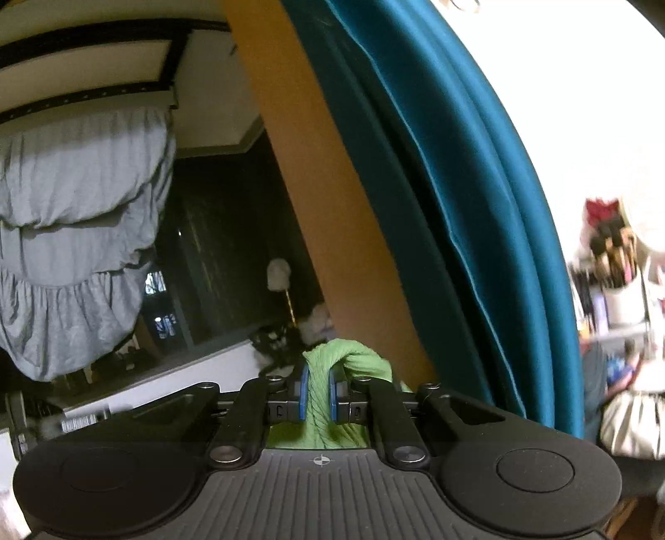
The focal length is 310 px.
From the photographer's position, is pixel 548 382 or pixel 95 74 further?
pixel 95 74

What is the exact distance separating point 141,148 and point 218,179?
34.46 inches

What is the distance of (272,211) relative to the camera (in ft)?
6.159

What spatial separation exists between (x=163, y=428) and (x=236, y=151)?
2239 millimetres

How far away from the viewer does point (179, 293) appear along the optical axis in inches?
64.64

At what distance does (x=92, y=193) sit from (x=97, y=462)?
50.81 inches

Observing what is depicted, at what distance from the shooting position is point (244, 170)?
200.3cm

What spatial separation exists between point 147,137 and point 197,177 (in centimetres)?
77.2

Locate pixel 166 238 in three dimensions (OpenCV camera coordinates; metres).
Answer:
(-0.914, -0.286, 1.683)

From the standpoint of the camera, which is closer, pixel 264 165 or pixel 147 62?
pixel 147 62

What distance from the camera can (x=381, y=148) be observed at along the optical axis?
29.9 cm

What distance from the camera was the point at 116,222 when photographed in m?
1.039

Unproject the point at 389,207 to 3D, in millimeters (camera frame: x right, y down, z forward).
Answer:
(77, -87, 330)

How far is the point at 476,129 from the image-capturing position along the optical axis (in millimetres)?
239

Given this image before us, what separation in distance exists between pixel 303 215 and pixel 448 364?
1.244ft

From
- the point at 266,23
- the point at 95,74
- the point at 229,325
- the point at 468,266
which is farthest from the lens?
the point at 229,325

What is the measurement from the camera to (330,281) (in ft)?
1.894

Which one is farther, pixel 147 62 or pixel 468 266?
pixel 147 62

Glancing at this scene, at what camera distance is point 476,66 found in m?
0.249

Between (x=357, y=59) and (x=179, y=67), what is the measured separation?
53.21 inches

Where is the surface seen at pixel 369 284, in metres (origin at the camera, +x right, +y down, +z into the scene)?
(0.080, -0.002, 0.494)

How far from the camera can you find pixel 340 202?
1.584ft

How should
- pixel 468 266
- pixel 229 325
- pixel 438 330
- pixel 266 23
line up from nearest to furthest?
pixel 468 266 → pixel 438 330 → pixel 266 23 → pixel 229 325
